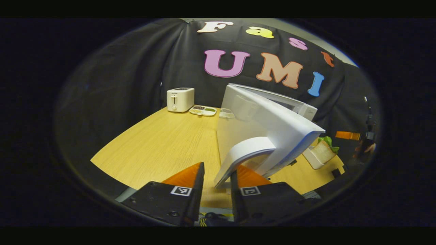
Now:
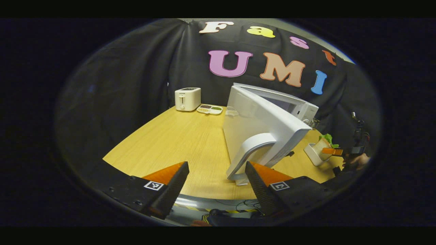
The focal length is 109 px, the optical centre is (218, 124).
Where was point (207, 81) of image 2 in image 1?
[201, 81]
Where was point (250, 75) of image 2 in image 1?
[246, 75]
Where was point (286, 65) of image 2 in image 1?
[283, 66]
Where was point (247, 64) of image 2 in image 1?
[244, 64]
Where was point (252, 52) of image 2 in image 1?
[250, 52]
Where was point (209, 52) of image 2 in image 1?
[206, 52]
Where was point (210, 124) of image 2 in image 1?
[203, 126]
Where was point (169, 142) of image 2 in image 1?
[157, 145]
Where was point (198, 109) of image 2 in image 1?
[191, 110]
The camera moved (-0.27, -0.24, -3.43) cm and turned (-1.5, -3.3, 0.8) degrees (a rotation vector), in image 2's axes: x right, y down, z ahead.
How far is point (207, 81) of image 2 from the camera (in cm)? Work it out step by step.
Same point in image 1: (201, 81)
Lens distortion: too large to triangulate
Depth by eye ≈ 75.1 cm
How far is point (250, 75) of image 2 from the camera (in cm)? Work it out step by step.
Same point in image 1: (246, 75)
Lens distortion: too large to triangulate
Depth by eye ≈ 67.8 cm
